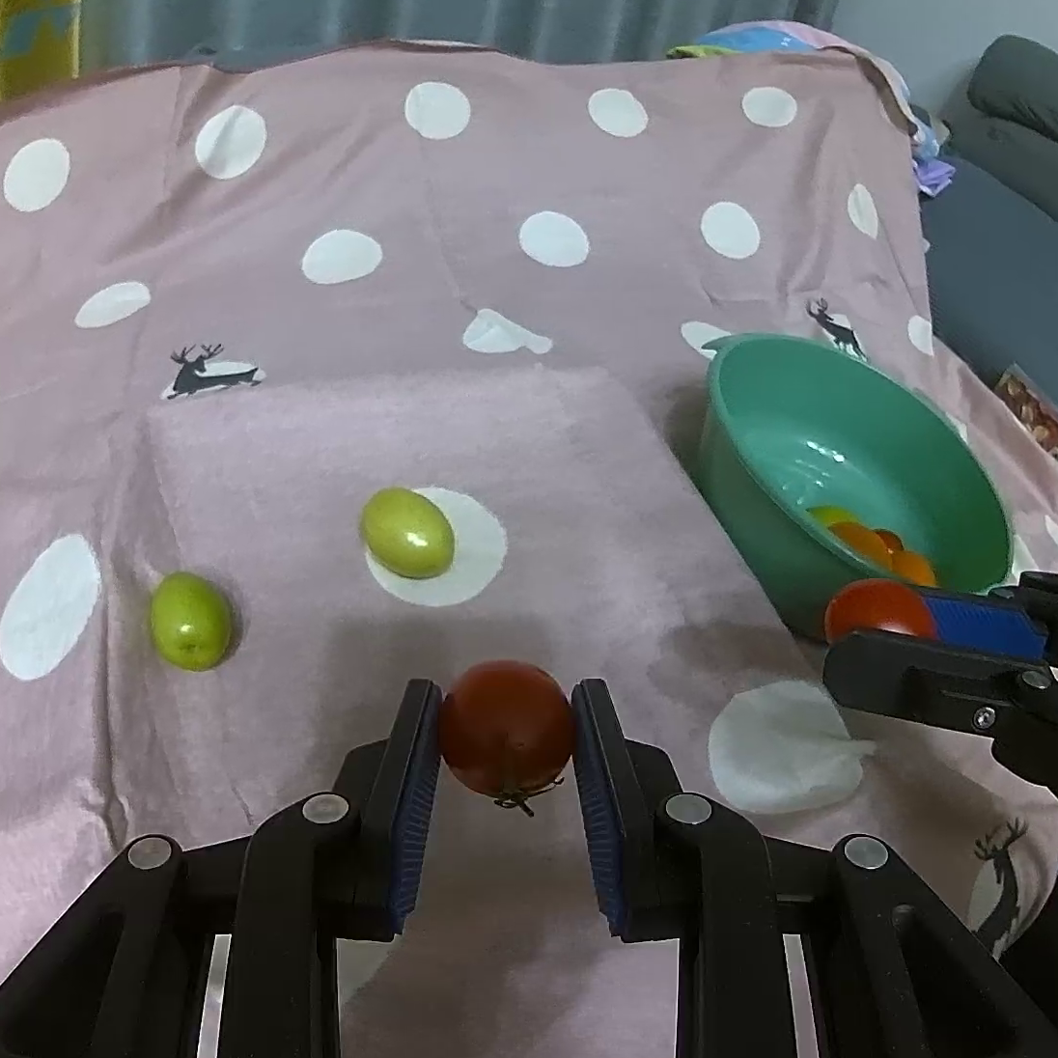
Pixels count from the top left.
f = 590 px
* **nearer item, the green bowl near (801, 430) vs the dark red tomato near (506, 726):** the dark red tomato
* **the pink spotted cloth near (453, 272) camera depth:** 46.1cm
* **the dark red tomato near (506, 726) measured width:** 2.6cm
